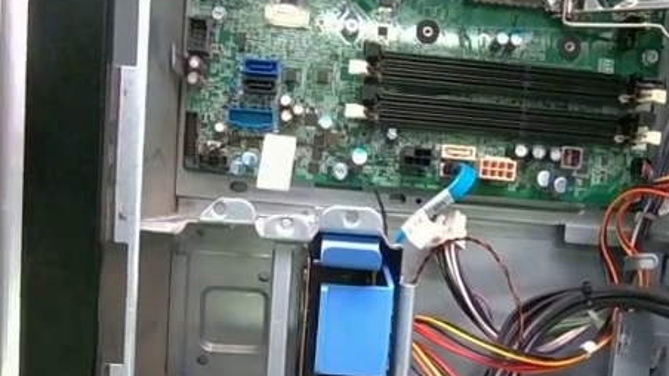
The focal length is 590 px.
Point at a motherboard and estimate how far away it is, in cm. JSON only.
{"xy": [387, 31], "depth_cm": 29.2}
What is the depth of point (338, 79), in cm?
29.4
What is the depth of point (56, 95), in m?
0.14
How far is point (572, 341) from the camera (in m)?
0.28
